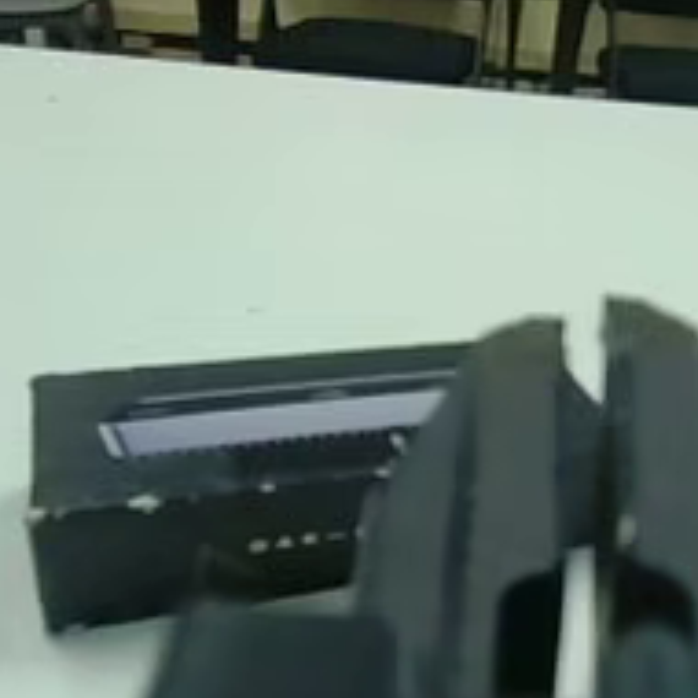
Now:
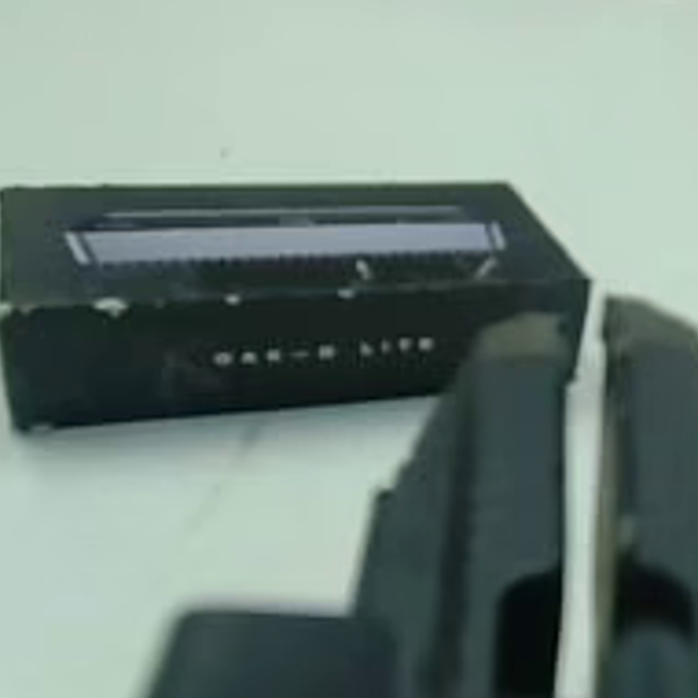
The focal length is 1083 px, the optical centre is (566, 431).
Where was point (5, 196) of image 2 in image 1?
[38, 386]
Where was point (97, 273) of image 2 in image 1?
[131, 467]
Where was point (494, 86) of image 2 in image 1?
[515, 221]
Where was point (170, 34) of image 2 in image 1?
[197, 187]
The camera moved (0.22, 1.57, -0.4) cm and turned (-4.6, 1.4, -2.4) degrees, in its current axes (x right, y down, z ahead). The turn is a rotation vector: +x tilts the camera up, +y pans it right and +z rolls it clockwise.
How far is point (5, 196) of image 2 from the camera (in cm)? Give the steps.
In image 1: (38, 386)
Lens distortion: small
With the camera's turn undone = (38, 386) rotated by (4.6, -1.4, 2.4) degrees = (5, 274)
Parallax in y = 274 - 196 = 78 px
Pixels from centre = 274 - 431 = -157 px
Depth = (focal length · move down - pixels from centre · move ahead) / parallax = (1083 · 1.57 - (-157) · (-0.4)) / 78 = (1700.31 - 62.8) / 78 = 1637.51 / 78 = 21.0 cm
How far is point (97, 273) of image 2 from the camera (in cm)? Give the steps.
In image 1: (131, 467)
Lens distortion: small
With the camera's turn undone = (131, 467) rotated by (4.6, -1.4, 2.4) degrees = (100, 361)
Parallax in y = 361 - 273 = 88 px
Pixels from centre = 361 - 431 = -70 px
Depth = (focal length · move down - pixels from centre · move ahead) / parallax = (1083 · 1.57 - (-70) · (-0.4)) / 88 = (1700.31 - 28) / 88 = 1672.31 / 88 = 19.0 cm
